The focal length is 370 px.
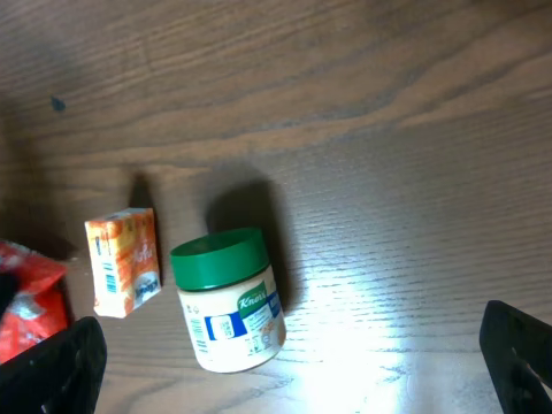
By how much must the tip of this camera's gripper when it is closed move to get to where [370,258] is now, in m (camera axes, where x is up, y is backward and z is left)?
(-0.002, -0.169, -0.066)

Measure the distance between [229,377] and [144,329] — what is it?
0.089 m

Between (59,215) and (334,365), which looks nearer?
(334,365)

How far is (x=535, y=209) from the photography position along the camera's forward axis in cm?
22.7

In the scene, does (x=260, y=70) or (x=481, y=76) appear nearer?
(x=481, y=76)

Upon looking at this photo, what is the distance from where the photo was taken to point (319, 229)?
27.1cm

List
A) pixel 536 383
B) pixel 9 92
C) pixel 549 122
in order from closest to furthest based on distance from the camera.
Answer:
1. pixel 536 383
2. pixel 549 122
3. pixel 9 92

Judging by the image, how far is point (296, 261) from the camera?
28.2 cm

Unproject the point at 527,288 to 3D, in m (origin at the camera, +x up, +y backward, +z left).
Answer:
(-0.053, -0.238, -0.163)

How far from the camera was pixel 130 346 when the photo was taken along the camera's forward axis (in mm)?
348

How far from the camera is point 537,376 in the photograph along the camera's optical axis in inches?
2.92

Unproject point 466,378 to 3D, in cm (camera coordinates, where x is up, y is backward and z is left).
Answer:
(-12.2, -26.2, -13.5)

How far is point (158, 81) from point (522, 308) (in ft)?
0.997

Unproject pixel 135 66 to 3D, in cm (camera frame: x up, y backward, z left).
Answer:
(10.9, -28.9, 10.9)

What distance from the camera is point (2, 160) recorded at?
0.348 metres

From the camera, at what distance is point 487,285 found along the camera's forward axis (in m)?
0.245

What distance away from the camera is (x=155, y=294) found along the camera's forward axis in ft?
1.074

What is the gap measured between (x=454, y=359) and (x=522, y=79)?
190 millimetres

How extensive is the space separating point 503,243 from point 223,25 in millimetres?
239

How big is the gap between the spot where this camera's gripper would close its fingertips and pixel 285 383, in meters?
0.239

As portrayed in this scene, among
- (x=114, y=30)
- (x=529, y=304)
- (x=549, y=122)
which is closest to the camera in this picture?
(x=549, y=122)

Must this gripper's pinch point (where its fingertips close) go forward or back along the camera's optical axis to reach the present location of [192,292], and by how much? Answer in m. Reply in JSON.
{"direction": "forward", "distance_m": 0.142}

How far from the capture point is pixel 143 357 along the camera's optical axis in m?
0.347

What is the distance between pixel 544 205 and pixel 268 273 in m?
0.178

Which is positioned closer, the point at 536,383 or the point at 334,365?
the point at 536,383

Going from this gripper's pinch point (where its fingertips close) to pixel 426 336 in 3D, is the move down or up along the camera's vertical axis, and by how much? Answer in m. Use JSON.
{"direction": "down", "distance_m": 0.058}

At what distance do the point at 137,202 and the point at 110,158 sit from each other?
0.043 meters
